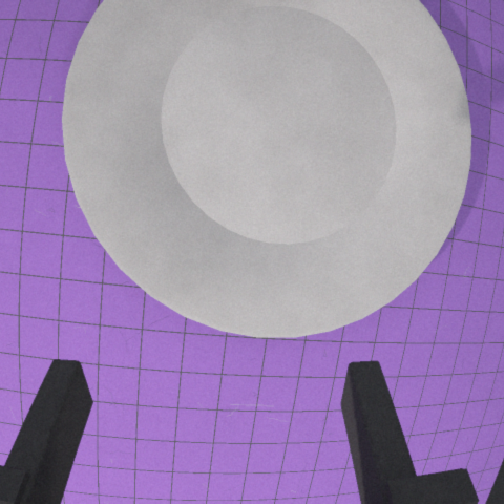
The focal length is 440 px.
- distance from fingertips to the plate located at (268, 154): 161 millimeters
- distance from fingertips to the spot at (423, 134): 221 millimeters
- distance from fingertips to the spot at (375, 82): 221 millimeters
